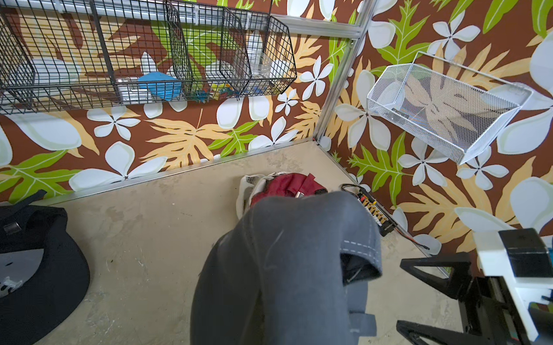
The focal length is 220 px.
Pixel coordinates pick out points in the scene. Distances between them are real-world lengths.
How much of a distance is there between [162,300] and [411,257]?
64.2 centimetres

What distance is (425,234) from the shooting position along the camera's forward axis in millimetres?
706

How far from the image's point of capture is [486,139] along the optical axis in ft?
1.576

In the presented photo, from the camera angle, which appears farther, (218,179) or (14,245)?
(218,179)

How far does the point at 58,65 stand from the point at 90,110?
0.092 m

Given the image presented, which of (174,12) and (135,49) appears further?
(135,49)

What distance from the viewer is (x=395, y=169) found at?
2.418 feet

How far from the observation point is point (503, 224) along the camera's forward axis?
0.542m

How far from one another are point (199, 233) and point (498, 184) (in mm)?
727

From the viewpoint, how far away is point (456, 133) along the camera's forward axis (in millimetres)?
576

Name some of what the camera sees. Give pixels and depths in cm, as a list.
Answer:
- black cap (26,286): 35.1 cm

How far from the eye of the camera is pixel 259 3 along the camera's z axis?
20.11 inches

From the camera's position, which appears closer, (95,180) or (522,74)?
(522,74)

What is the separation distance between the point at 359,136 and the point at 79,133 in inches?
32.41

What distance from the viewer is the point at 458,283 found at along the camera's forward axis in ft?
0.956

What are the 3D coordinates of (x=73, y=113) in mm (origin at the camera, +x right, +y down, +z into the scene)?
(-422, -116, 451)

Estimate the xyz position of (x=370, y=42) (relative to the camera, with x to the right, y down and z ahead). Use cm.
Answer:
(30.4, -39.1, 71.5)

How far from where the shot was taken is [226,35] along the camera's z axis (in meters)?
0.508
